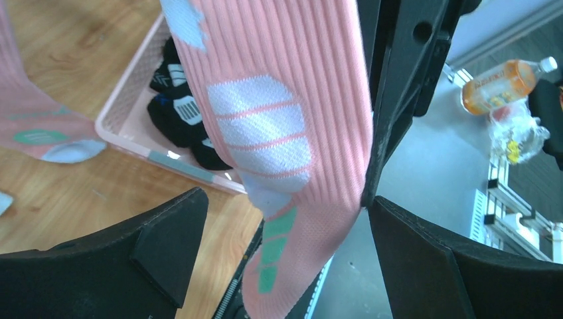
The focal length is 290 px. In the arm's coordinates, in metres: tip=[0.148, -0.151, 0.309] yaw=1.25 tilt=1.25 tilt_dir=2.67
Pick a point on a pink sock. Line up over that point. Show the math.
Pink sock: pixel (270, 52)
Going straight down, the gripper lands at: (285, 198)
Offset right in the image ≈ -0.033 m
Offset up in the image ≈ 0.036 m
Image right, in the arm's axes = (cos(yaw), sin(yaw)) = (cos(1.25), sin(1.25)) = (0.315, 0.949)
Image up, in the arm's axes = (-sin(yaw), cos(yaw)) = (-0.949, 0.315)
Move = offset right · image right + offset up · image up = -0.033 · (0.315, 0.949) + 0.036 · (-0.949, 0.315) = (-0.045, -0.020) m
Goal = tip + move = (0.148, -0.151) + (-0.045, -0.020) = (0.103, -0.171) m
Distance to move = √((-0.045)² + (-0.020)²) = 0.049 m
Lined up to begin with (within 0.02 m)? 0.049 ≥ 0.02, so no
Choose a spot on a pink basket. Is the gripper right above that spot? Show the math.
Pink basket: pixel (125, 129)
Going straight down, the gripper lands at: (285, 198)
Offset right in the image ≈ -0.119 m
Offset up in the image ≈ 0.142 m
Image right, in the arm's axes = (cos(yaw), sin(yaw)) = (cos(1.25), sin(1.25)) = (0.315, 0.949)
Image up, in the arm's axes = (-sin(yaw), cos(yaw)) = (-0.949, 0.315)
Move = offset right · image right + offset up · image up = -0.119 · (0.315, 0.949) + 0.142 · (-0.949, 0.315) = (-0.172, -0.068) m
Goal = tip + move = (0.148, -0.151) + (-0.172, -0.068) = (-0.024, -0.219) m
Distance to move = √((-0.172)² + (-0.068)²) = 0.185 m
Lined up (within 0.02 m)? 0.185 ≥ 0.02, so no
